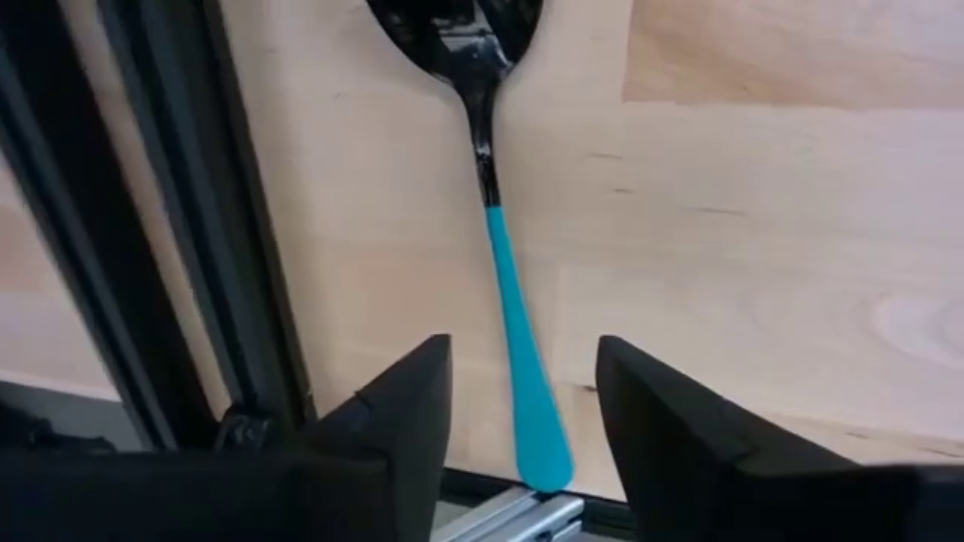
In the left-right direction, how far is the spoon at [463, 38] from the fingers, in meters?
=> Left by 0.016 m
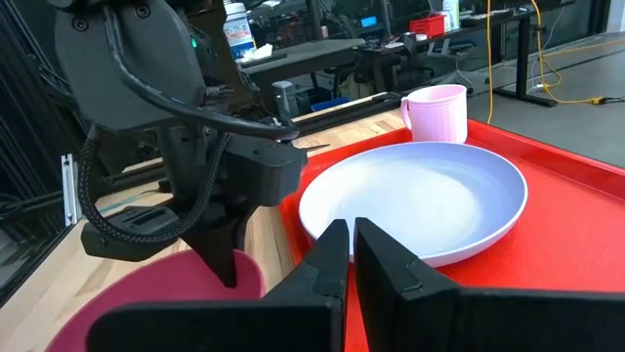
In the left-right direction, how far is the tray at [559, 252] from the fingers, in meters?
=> Right by 0.205 m
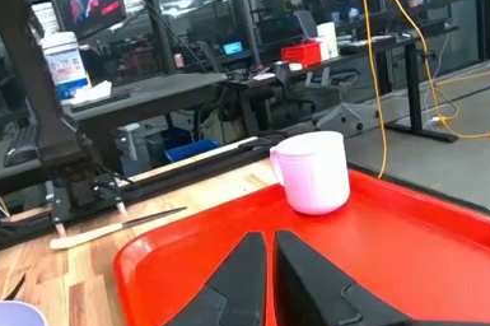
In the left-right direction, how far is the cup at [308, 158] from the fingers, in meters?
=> Right by 0.088 m
